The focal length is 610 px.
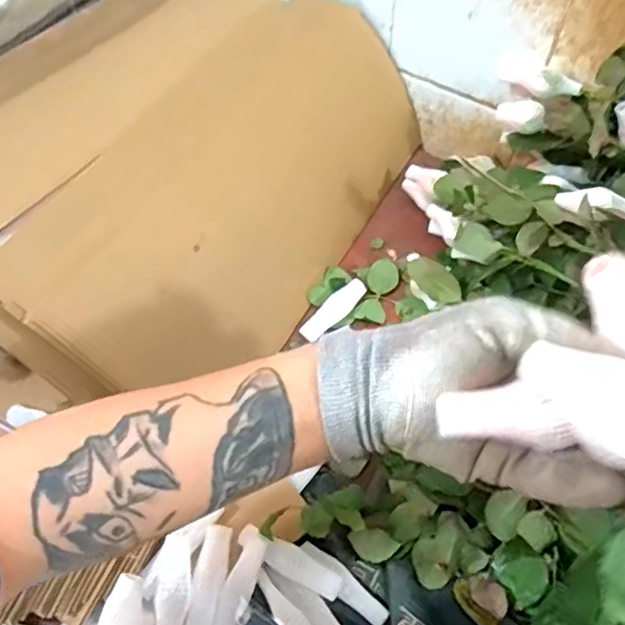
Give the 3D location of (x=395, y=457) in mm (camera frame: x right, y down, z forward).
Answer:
(75, 132, 558)

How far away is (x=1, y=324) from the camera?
1.952 feet

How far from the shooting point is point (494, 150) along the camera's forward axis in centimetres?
82.5

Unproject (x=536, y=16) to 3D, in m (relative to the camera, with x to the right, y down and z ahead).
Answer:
(0.244, -0.322, 0.666)

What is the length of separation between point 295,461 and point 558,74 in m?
0.577

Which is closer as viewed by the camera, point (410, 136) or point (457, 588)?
point (457, 588)

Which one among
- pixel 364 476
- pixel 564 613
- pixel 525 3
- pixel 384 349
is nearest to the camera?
pixel 384 349

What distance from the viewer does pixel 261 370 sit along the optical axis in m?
0.301

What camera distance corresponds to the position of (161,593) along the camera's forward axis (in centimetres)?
49.5

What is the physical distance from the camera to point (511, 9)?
0.674 meters

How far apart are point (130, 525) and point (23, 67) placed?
0.600 meters

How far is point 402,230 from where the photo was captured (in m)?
0.768

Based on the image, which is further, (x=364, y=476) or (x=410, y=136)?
(x=410, y=136)

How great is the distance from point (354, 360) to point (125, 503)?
0.420 feet

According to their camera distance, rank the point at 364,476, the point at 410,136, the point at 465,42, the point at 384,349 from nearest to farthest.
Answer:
the point at 384,349 < the point at 364,476 < the point at 465,42 < the point at 410,136

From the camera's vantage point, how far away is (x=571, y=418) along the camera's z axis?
0.245 metres

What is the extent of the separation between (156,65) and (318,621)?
610 mm

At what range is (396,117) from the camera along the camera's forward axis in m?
0.821

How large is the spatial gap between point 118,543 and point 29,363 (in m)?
0.390

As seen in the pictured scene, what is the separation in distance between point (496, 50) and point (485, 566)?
0.562m

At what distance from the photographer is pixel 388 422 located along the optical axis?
0.287m

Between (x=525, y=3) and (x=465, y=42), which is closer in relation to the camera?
(x=525, y=3)

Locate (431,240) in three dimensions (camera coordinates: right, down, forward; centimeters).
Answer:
(14.8, -8.9, 76.3)
